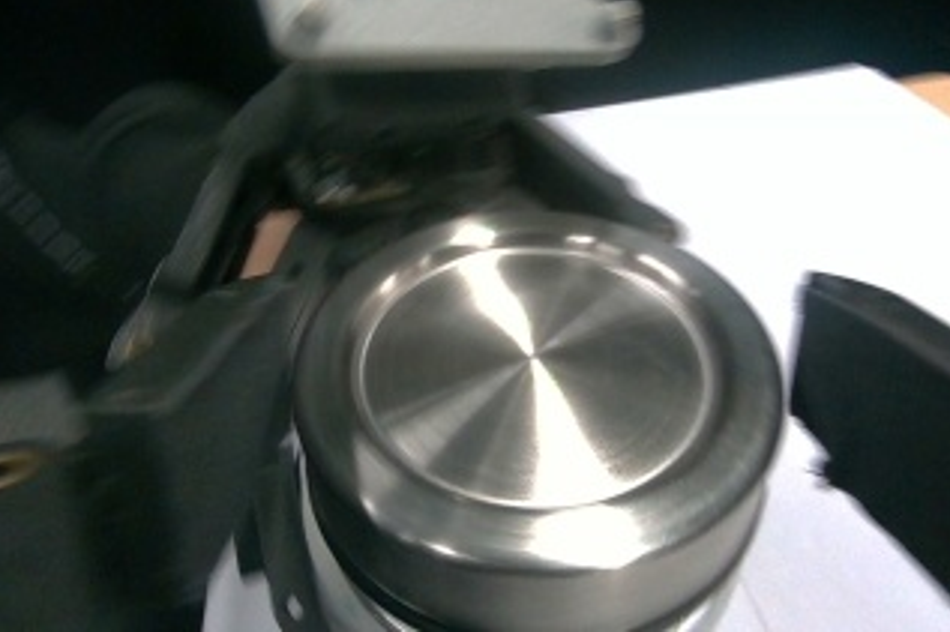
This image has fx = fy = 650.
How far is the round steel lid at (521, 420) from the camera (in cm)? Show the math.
Actual span ≈ 5.8 cm
Edge pixels: (298, 420), (777, 420)
Apparent span = 777 - 298 = 479 px
Depth = focal length * actual span / apparent span = 650 * 5.8 / 479 = 7.9 cm
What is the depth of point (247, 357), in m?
0.078
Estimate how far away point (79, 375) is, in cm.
32.2
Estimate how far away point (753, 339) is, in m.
0.086
